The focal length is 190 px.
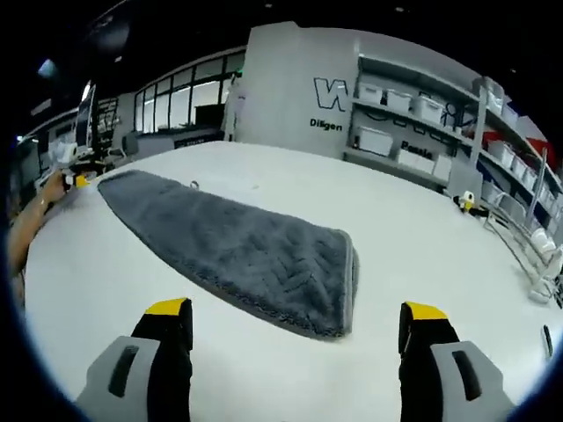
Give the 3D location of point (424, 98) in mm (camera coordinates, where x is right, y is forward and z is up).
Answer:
(1342, 1209, 1222)

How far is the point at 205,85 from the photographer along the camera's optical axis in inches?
118.84

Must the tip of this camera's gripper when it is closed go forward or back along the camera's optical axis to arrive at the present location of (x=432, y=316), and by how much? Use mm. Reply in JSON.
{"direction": "back", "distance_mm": 61}

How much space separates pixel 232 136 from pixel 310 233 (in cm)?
263.4

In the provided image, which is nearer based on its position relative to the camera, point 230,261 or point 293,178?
point 230,261

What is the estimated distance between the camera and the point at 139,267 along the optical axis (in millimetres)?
172

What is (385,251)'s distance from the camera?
27.0 cm

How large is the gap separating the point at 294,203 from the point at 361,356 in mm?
306

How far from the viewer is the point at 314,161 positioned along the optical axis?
77.7 centimetres

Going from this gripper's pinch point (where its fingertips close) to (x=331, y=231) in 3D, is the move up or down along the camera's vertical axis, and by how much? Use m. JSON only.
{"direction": "up", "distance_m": 0.037}

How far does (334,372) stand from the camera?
0.370ft

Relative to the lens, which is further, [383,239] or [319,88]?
[319,88]

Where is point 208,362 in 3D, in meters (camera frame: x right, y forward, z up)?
(-0.068, 0.106, -0.117)

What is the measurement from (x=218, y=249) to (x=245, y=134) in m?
2.782

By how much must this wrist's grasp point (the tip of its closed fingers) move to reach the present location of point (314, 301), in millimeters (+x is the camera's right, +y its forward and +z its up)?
(11, 39, -25)

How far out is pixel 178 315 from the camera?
7.2 centimetres

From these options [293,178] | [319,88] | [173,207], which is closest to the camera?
[173,207]

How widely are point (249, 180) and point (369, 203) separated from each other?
12.40 inches

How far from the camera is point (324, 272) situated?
0.666 ft

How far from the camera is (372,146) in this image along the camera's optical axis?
186.5 cm

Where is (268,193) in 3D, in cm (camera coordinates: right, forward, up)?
(-5.1, 41.2, 5.6)

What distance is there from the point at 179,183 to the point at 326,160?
2.149ft

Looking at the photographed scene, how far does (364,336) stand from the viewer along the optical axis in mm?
145

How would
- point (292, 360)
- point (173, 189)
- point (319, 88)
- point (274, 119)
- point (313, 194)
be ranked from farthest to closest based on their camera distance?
point (274, 119) → point (319, 88) → point (313, 194) → point (173, 189) → point (292, 360)

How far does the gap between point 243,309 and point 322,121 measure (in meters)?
2.607

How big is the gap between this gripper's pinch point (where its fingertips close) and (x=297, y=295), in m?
0.049

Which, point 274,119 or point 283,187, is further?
point 274,119
